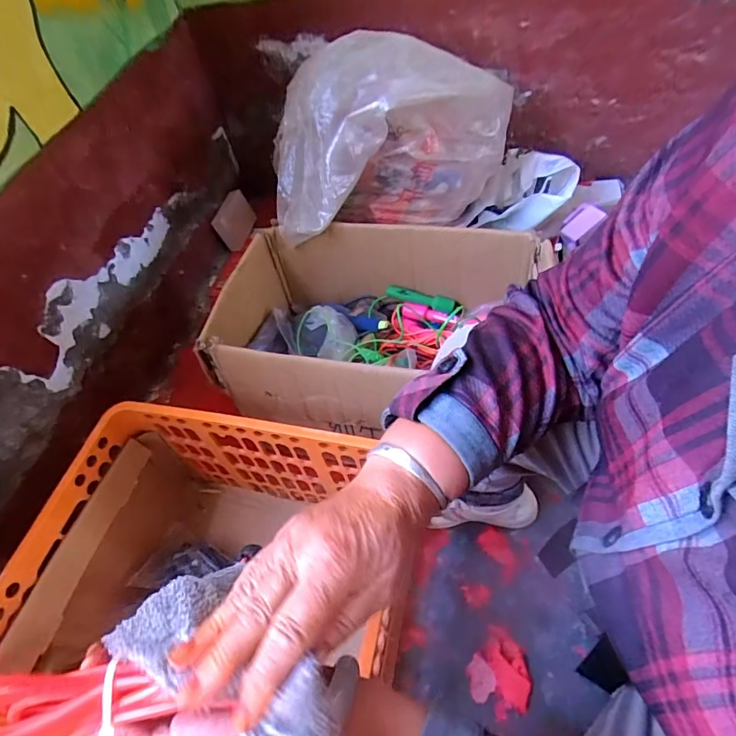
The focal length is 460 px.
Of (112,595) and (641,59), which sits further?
(641,59)

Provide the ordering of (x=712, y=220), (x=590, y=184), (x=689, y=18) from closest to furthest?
(x=712, y=220), (x=689, y=18), (x=590, y=184)

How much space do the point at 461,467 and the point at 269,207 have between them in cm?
140.0

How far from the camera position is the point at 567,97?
1.088m

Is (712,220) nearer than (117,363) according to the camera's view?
Yes

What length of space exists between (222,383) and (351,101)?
561mm

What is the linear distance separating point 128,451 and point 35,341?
28.0 centimetres

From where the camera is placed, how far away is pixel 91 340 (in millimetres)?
908

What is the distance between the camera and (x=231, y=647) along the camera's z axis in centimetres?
21.8

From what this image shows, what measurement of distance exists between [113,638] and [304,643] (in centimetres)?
11.2

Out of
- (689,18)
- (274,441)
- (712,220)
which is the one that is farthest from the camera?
(689,18)

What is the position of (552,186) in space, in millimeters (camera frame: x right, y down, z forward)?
(409, -402, 1017)

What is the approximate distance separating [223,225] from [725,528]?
53.66 inches

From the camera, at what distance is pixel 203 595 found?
10.70 inches

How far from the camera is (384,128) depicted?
2.629 feet

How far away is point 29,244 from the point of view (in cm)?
78.2

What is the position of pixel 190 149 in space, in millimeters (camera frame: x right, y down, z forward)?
(-481, -593, 1246)

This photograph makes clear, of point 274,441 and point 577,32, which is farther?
point 577,32

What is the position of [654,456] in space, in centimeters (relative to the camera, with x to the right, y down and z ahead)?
(16.0, 4.9, 25.6)

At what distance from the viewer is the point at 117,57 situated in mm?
979

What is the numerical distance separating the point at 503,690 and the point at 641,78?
4.125 feet

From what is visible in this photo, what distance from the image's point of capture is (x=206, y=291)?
1297 mm

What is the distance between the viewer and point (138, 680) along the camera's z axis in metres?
0.226
